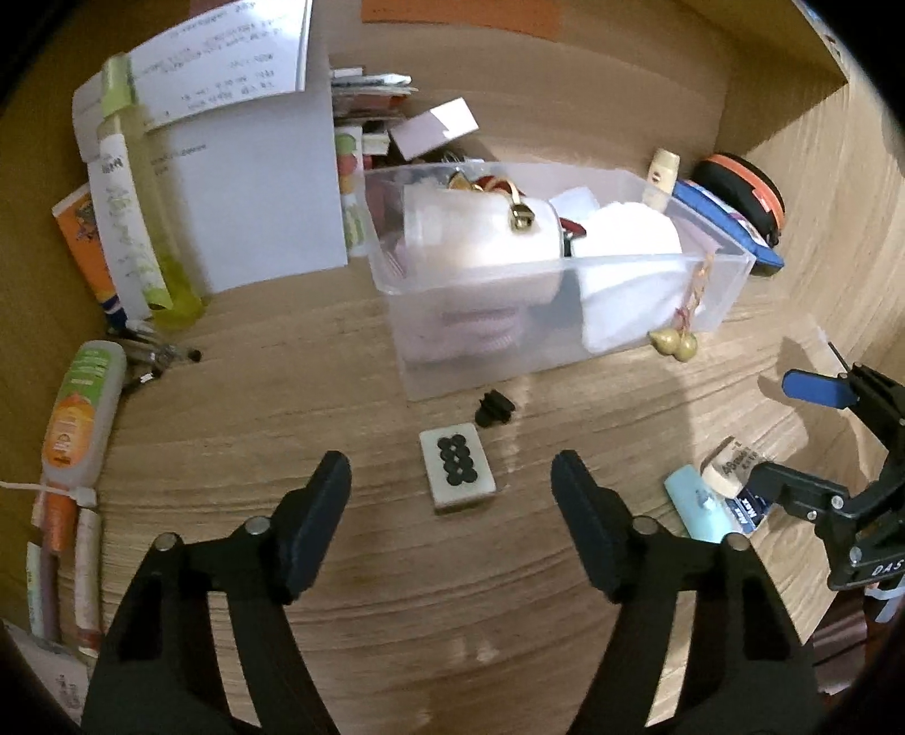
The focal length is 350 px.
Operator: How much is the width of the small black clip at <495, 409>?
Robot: about 1.7 centimeters
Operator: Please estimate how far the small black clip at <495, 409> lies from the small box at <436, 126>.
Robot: about 24.1 centimeters
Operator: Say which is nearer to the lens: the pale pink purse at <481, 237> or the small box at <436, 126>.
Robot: the pale pink purse
